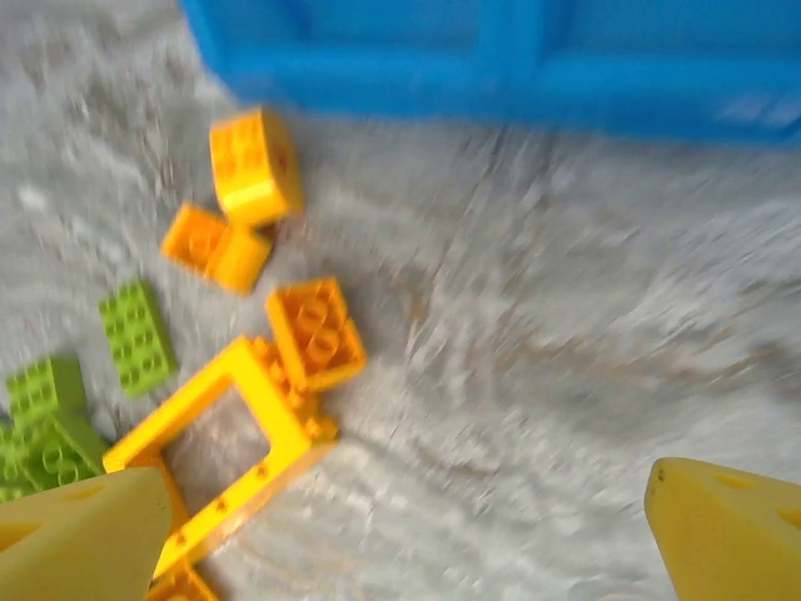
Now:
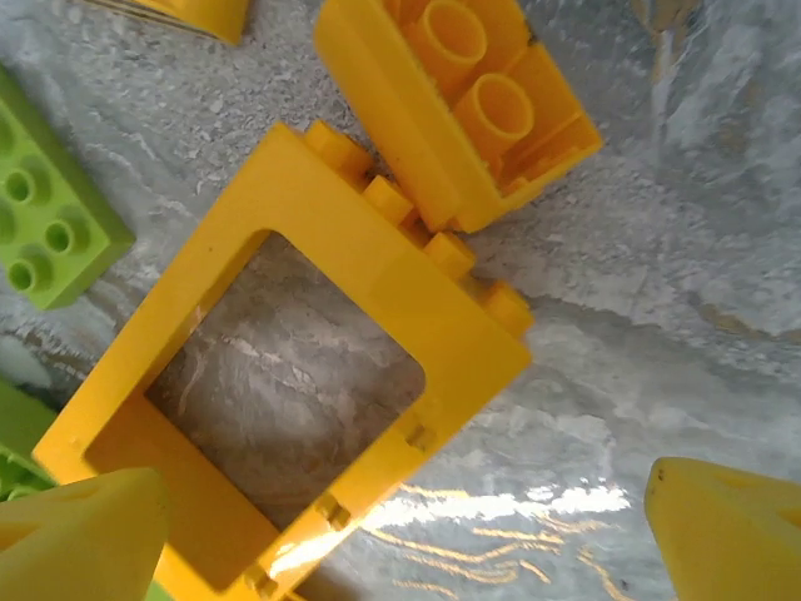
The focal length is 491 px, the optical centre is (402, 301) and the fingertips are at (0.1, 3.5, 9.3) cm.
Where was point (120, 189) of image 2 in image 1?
[181, 346]
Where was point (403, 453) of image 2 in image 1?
[254, 481]
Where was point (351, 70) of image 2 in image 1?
[272, 324]
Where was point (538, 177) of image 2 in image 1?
[327, 375]
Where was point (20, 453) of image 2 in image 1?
[93, 461]
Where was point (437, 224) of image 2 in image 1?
[293, 386]
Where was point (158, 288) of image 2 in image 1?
[180, 392]
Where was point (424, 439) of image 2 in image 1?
[263, 474]
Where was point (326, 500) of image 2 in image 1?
[217, 500]
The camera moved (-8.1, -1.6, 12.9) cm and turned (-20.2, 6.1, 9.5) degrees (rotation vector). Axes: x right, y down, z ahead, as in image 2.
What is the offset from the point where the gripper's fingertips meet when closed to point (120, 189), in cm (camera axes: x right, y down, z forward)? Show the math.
Same point in image 1: (181, 346)
Lens distortion: small, but there's too little parallax to triangulate reliably
Depth by eye ≈ 13.2 cm
Right of the camera = (x - centre x) * depth / focal length = (120 - 402) * 13.2 / 491 = -7.6 cm
Down from the camera = (y - centre y) * depth / focal length = (189 - 301) * 13.2 / 491 = -3.0 cm
Offset = (right, down, depth) - fingertips = (-7.6, -3.0, 13.2) - (0.1, 3.5, 9.3) = (-7.7, -6.5, 3.9) cm
Between the fingers? no
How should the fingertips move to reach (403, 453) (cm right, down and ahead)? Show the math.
Same point in image 1: (254, 481)
Lens distortion: small
Without the rotation = (254, 481) rotated by (20.2, -6.1, -9.5) degrees = (225, 329)
Shift in x = 225 - 403 = -178 px
Pixels from centre = 225 - 402 = -177 px
Depth = (focal length * move right - pixels from centre * move ahead) / shift = (491 * (-8.1) - (-177) * 12.9) / (-178) = (-3977.1 - (-2283.3)) / (-178) = -1693.8 / (-178) = 9.5 cm
Right of the camera = (x - centre x) * depth / focal length = (403 - 402) * 9.5 / 491 = 0.0 cm
Down from the camera = (y - centre y) * depth / focal length = (453 - 301) * 9.5 / 491 = 2.9 cm
Offset = (right, down, depth) - fingertips = (0.0, 2.9, 9.5) - (0.1, 3.5, 9.3) = (-0.1, -0.6, 0.2) cm
Between the fingers? yes
